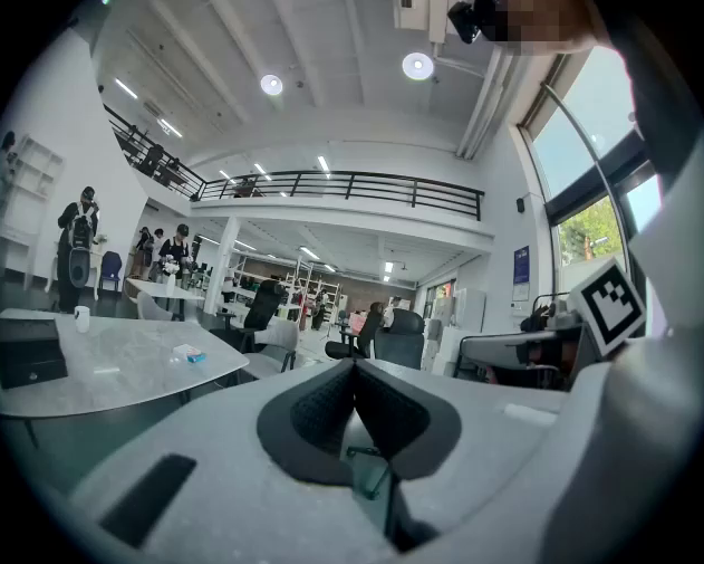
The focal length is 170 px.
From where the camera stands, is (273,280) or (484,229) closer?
(273,280)

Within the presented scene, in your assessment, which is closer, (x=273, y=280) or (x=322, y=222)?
(x=273, y=280)

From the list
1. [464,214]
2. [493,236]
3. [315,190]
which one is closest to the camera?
[493,236]

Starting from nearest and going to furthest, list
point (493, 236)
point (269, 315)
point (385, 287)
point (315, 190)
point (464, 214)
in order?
point (269, 315) < point (493, 236) < point (464, 214) < point (315, 190) < point (385, 287)

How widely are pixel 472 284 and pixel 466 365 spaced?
171.1 centimetres

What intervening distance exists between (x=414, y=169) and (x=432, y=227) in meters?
1.69

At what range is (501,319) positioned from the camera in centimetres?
196.6

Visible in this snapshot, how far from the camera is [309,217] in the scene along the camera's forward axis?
303.2cm

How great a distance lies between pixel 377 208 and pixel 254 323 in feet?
8.46

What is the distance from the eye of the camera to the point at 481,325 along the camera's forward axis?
2378mm

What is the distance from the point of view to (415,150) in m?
3.33

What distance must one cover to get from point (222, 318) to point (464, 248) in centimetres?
527.1

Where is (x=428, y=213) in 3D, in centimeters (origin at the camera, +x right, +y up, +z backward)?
(133.7, 117.9, -264.7)

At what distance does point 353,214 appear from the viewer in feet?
9.56

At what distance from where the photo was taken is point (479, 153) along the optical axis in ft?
8.78

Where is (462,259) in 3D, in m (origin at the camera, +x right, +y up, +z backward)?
(2.532, 0.500, -3.437)

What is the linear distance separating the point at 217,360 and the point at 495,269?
348.2cm

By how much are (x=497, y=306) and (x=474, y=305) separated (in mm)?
375

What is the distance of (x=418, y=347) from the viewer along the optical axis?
1221 millimetres

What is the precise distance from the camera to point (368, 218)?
2863 millimetres

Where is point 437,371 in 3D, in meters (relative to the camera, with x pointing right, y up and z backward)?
(1.486, -1.564, -2.559)

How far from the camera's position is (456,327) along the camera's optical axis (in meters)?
2.59
